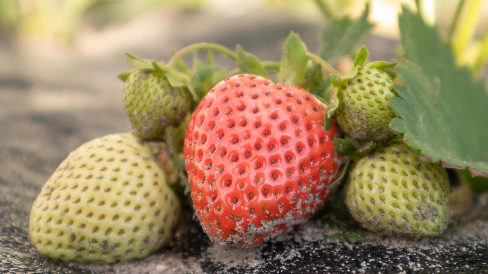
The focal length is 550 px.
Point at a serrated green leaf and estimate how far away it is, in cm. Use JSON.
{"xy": [344, 36], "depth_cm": 15.2}
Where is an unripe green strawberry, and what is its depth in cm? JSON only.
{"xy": [104, 204], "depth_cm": 12.6}
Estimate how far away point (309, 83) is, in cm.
13.4
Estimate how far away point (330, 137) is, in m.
0.12
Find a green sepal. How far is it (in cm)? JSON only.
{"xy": [293, 61], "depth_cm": 13.3}
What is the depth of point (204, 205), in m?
0.12
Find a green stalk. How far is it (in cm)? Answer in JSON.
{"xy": [201, 47], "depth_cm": 14.2}
